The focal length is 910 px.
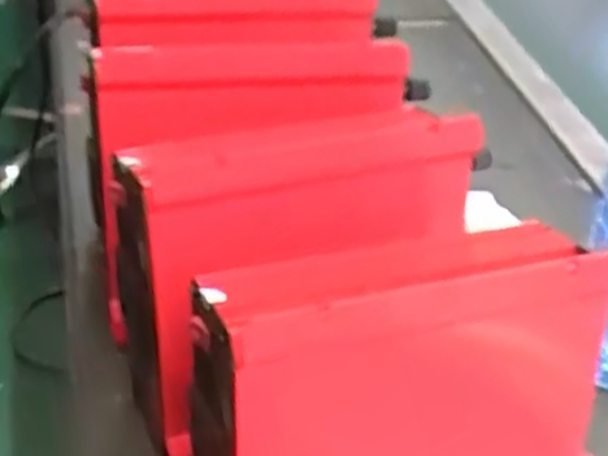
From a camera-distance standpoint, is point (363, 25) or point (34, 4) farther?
point (34, 4)

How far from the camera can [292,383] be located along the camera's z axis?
1.126ft

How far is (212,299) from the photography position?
356 mm

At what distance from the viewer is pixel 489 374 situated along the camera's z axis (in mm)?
383

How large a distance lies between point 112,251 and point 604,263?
0.798 feet

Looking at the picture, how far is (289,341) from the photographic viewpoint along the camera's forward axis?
12.85 inches

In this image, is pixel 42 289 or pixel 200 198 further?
pixel 42 289

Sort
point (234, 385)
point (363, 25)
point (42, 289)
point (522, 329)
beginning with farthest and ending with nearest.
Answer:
1. point (42, 289)
2. point (363, 25)
3. point (522, 329)
4. point (234, 385)

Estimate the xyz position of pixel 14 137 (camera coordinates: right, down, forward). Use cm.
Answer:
(-51.6, -16.2, 163.7)

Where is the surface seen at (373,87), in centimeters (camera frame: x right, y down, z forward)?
(3.8, -7.6, 49.5)

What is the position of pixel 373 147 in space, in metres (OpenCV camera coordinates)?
(0.032, -0.037, 0.417)

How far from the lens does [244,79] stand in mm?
479

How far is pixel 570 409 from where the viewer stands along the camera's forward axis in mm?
408

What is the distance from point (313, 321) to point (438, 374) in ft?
0.245

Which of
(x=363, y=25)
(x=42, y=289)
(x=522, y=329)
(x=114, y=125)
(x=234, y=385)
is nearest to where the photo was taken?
(x=234, y=385)

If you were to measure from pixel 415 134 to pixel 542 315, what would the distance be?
0.352 feet

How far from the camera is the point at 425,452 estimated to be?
39.2 cm

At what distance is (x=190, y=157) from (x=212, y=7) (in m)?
0.143

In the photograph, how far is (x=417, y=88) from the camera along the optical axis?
1.706 feet

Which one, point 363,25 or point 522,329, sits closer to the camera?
point 522,329

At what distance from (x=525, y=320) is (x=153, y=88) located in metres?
0.219

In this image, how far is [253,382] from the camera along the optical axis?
33.3cm

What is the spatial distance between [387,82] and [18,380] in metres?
1.038
